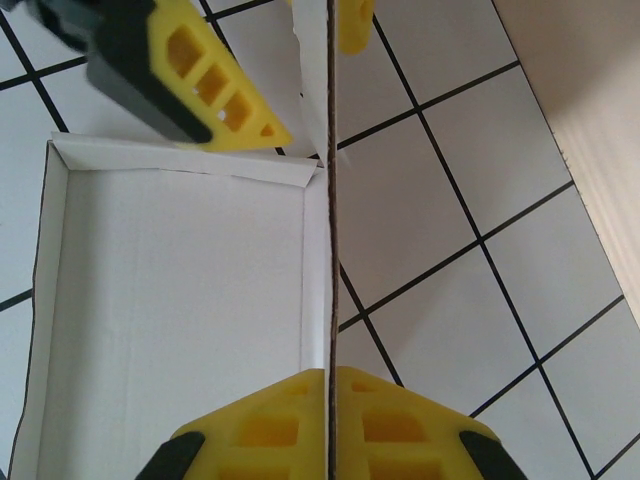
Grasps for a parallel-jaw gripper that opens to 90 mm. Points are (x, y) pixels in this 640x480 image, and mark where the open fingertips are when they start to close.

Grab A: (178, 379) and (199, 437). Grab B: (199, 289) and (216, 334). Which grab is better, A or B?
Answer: A

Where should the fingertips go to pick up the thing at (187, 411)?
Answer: [[183, 384], [199, 430]]

